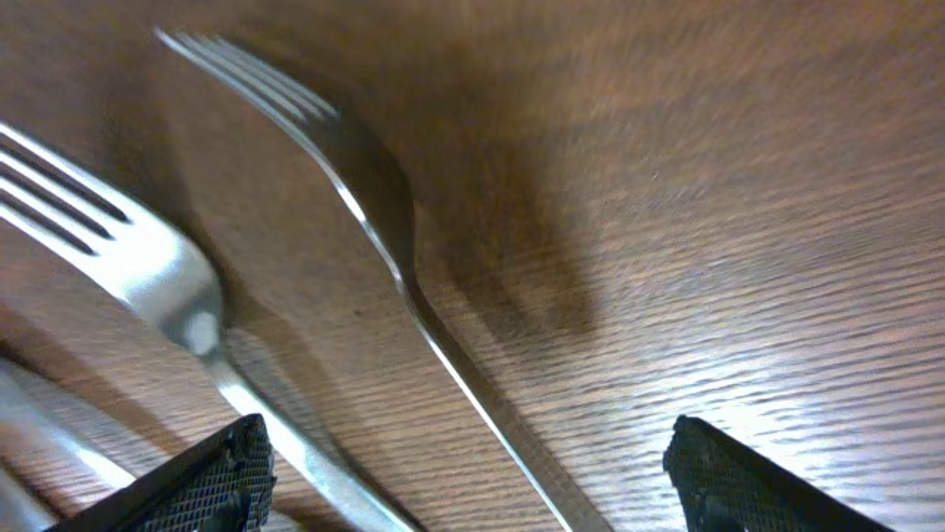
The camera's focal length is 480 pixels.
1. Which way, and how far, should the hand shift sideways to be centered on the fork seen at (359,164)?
Left 2.7 cm
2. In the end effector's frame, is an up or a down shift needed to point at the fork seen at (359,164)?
Up
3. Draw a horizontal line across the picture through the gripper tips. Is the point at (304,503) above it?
No
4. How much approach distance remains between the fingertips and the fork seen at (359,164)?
Approximately 4.7 cm
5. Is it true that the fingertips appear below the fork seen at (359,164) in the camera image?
Yes
